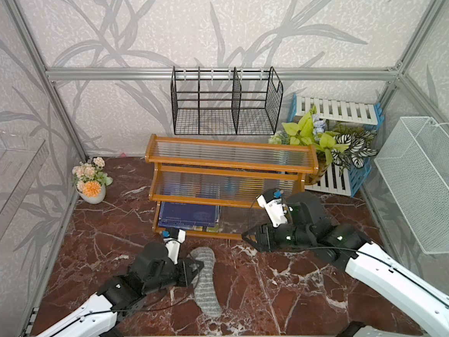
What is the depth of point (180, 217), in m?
0.986
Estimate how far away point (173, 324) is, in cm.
80.7
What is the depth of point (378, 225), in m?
1.058
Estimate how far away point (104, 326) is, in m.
0.538
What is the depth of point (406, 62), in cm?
91.8
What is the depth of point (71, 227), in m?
1.015
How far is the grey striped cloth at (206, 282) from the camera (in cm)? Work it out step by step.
Endpoints: (201, 247), (210, 317)
True size ≈ 18.2 cm
Apparent size = √((210 − 201)² + (317 − 247)²) = 71 px
Focal length ≈ 280 px
Depth = focal length × true size ÷ apparent size = 280 × 18.2 ÷ 71 = 71.8 cm
